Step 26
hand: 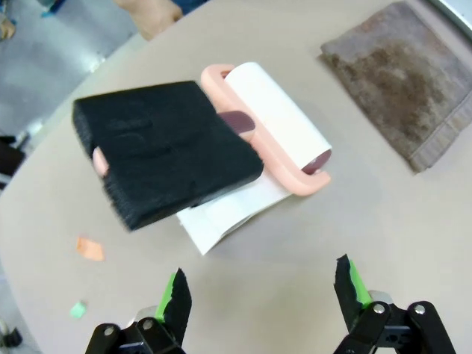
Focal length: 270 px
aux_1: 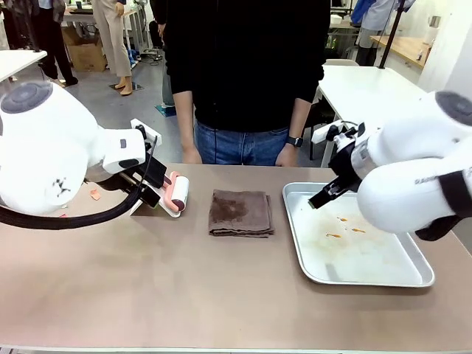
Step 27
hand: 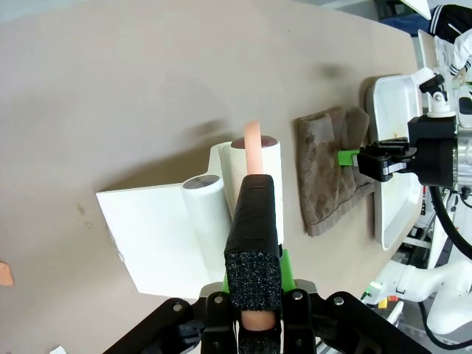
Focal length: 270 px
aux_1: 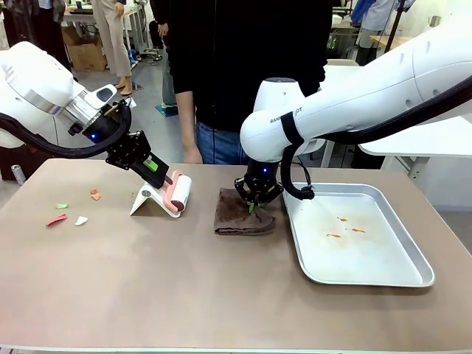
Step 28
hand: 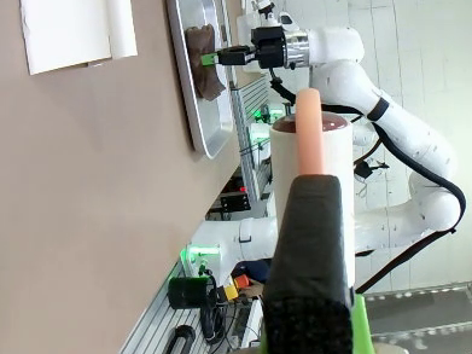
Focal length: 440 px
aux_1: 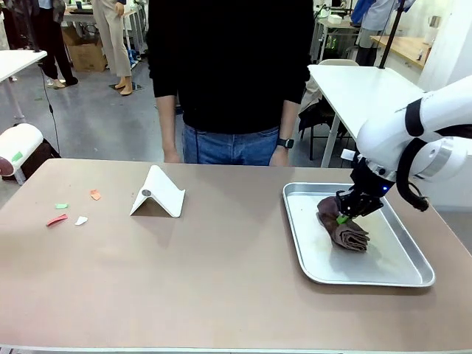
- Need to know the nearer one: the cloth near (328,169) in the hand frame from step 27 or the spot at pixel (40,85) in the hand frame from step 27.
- the spot at pixel (40,85) in the hand frame from step 27
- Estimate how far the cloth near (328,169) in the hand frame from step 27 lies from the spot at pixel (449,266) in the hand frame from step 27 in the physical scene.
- 69.2 centimetres
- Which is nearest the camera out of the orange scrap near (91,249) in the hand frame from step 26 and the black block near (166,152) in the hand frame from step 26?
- the black block
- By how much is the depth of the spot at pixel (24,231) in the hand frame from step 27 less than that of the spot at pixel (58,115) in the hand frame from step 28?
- 28.0 centimetres
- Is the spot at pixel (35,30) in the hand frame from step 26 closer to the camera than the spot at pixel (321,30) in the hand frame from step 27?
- no
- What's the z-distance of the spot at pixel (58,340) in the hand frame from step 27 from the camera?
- 18.0 centimetres
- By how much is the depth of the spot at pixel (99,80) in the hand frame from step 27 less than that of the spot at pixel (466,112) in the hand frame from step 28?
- 329.6 centimetres
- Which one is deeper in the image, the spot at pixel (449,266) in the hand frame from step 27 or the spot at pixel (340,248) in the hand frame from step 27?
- the spot at pixel (449,266) in the hand frame from step 27
